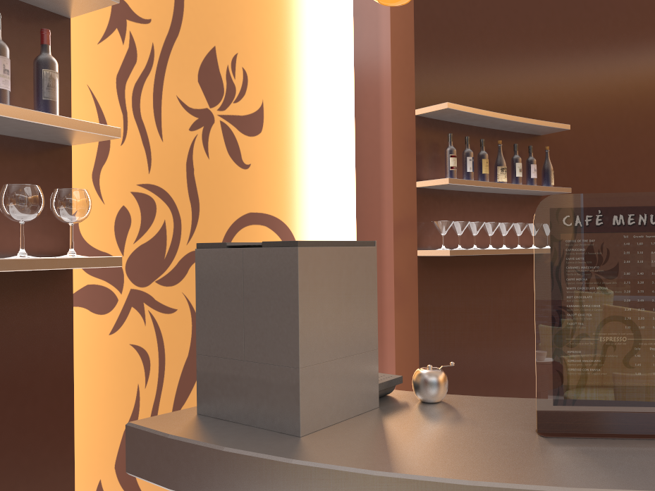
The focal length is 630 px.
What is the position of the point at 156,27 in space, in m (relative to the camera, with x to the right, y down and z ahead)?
(-0.91, -1.17, 3.35)

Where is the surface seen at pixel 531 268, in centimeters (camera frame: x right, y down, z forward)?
(148, 17, 452)

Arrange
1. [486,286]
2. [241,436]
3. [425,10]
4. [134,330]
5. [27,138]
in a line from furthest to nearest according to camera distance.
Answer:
1. [486,286]
2. [425,10]
3. [134,330]
4. [27,138]
5. [241,436]

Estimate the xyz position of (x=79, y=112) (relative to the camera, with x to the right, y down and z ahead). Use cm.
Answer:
(-120, -64, 302)

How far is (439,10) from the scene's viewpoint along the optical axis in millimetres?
4004

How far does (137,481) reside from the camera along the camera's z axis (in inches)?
127

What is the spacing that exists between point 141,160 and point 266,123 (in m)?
0.95

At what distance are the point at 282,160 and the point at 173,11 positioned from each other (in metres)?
1.11

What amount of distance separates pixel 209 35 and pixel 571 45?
2812 millimetres

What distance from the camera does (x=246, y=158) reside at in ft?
12.5

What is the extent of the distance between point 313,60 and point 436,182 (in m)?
1.28

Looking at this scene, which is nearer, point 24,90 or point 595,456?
point 595,456

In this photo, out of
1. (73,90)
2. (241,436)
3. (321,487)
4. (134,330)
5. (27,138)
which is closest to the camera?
(321,487)

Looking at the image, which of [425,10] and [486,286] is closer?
[425,10]

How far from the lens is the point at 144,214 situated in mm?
3281

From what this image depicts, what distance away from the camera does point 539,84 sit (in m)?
4.59

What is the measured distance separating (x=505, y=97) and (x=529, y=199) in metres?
0.75

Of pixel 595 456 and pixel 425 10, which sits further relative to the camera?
pixel 425 10

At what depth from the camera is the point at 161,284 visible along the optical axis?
3.35m

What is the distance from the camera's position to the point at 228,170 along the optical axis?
370 cm

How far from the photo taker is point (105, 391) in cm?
311

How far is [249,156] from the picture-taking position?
151 inches

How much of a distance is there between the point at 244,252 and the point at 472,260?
3210 millimetres
